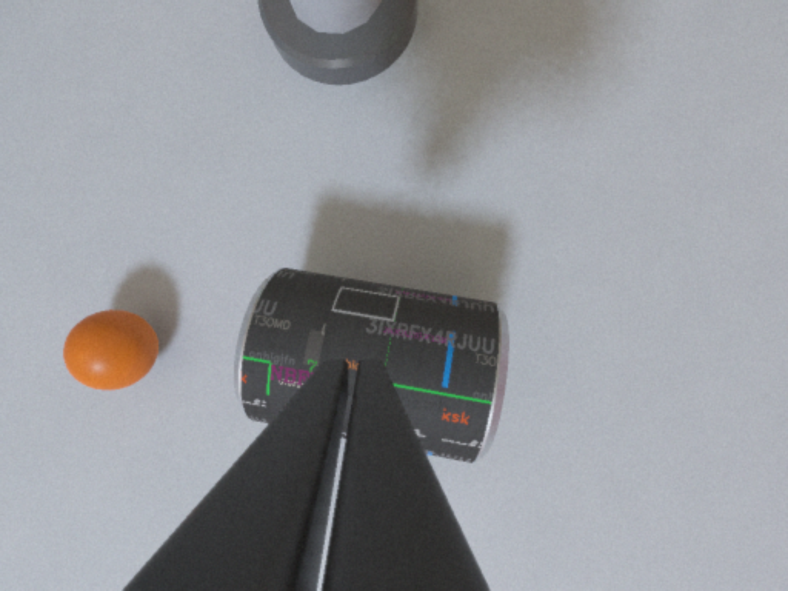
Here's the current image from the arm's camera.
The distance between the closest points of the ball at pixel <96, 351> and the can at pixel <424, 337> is 0.066 m.
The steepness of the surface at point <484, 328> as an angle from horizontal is 40°.
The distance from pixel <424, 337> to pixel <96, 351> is 0.162 m.
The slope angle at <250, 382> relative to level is 22°.
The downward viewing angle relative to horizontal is 85°.
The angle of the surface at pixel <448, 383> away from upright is 90°.
